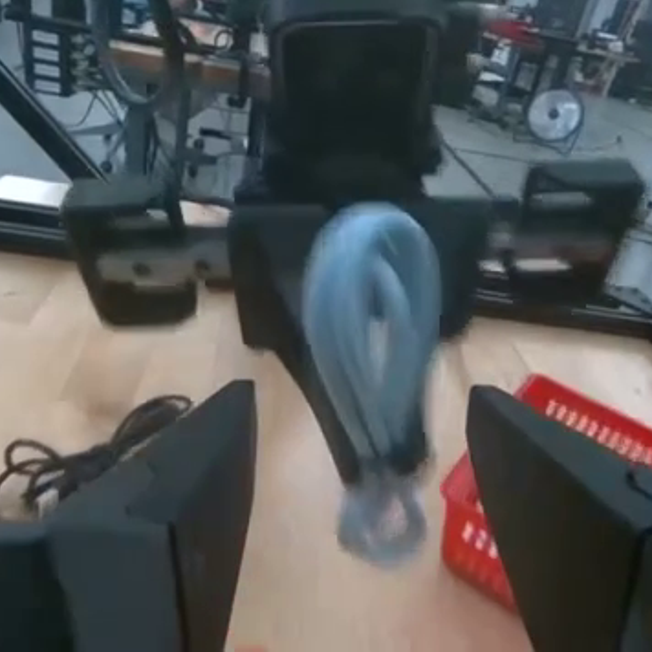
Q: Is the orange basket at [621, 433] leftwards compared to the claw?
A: no
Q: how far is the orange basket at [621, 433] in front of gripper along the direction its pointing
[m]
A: 0.237 m
